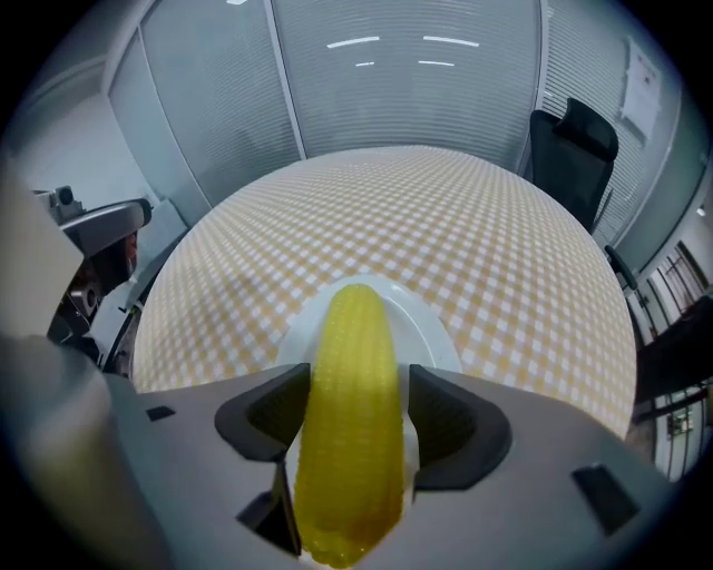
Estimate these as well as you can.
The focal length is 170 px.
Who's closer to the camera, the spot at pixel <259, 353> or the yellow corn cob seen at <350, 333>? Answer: the yellow corn cob seen at <350, 333>
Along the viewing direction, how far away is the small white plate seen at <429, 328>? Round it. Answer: 13 centimeters
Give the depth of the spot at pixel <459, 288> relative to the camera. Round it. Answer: 16 centimeters
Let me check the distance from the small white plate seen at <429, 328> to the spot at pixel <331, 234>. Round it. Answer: 18 centimeters
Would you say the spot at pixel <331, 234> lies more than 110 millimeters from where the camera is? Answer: yes
